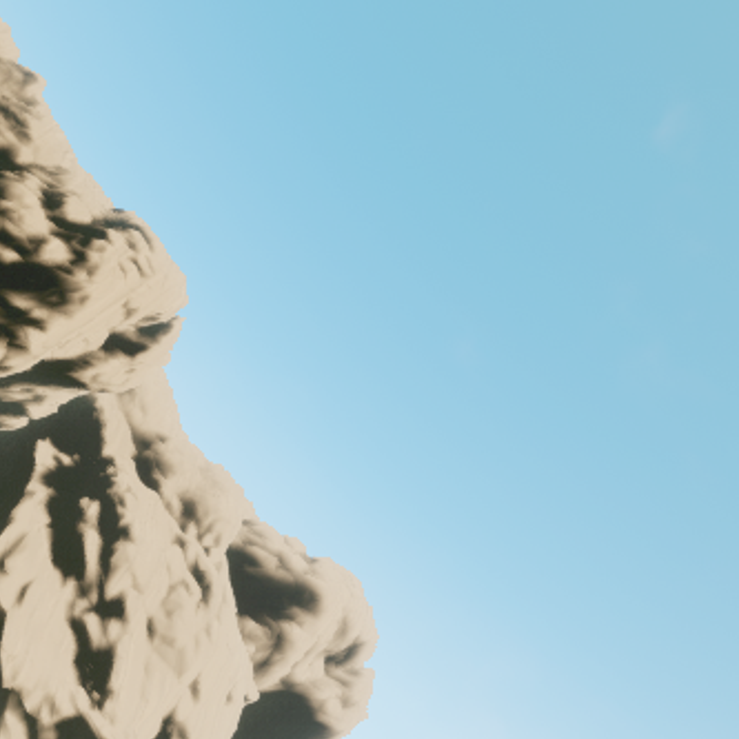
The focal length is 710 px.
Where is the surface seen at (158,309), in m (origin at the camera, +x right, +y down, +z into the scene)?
(-15.32, -4.34, 48.52)

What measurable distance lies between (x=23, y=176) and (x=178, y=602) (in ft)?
114

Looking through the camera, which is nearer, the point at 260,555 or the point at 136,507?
the point at 136,507

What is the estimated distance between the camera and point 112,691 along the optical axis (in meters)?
48.0

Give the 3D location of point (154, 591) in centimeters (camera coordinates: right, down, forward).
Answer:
(-1715, 1656, 5596)

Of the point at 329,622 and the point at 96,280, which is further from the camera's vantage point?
the point at 329,622

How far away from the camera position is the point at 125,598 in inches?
2102

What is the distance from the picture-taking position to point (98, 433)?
63494mm

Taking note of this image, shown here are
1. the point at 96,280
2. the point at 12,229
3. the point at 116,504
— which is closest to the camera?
the point at 12,229

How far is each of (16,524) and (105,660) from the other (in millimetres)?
10881

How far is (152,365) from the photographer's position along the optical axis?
52299mm

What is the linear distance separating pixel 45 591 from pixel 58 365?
1512 cm

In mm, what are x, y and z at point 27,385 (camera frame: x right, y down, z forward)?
(-24493, 1009, 48112)

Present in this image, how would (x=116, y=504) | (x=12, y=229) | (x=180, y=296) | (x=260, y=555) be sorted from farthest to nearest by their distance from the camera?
1. (x=260, y=555)
2. (x=116, y=504)
3. (x=180, y=296)
4. (x=12, y=229)

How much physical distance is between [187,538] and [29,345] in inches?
1166

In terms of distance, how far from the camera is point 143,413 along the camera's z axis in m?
71.9

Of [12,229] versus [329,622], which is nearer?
[12,229]

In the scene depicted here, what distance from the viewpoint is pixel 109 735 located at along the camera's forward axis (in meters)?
45.3

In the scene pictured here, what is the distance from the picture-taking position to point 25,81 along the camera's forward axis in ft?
165

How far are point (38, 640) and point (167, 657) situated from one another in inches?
420

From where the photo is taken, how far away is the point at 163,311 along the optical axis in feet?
161

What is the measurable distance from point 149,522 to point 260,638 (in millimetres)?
22783

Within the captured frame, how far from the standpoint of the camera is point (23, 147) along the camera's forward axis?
4473 cm
